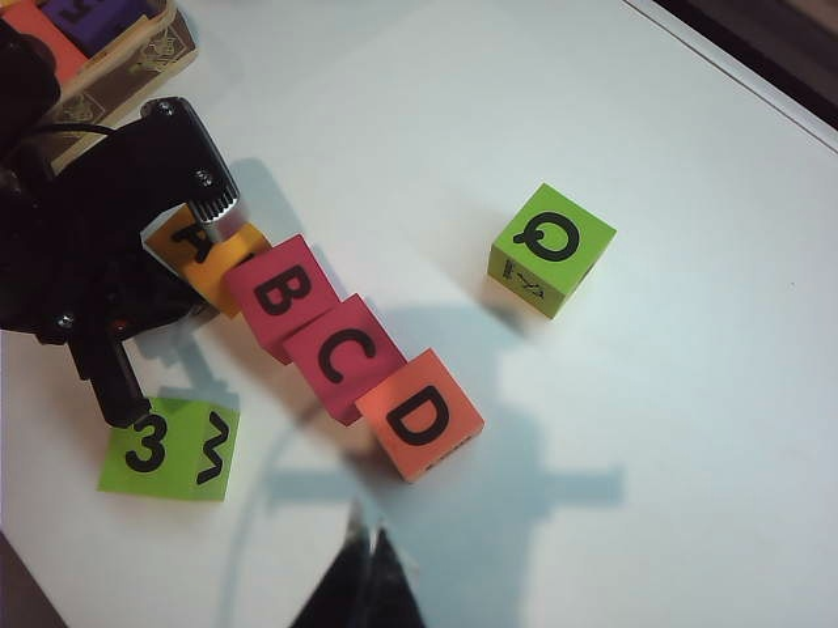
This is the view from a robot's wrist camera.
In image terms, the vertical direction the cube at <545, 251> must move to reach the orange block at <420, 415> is down.
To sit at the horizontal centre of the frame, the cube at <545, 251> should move left.
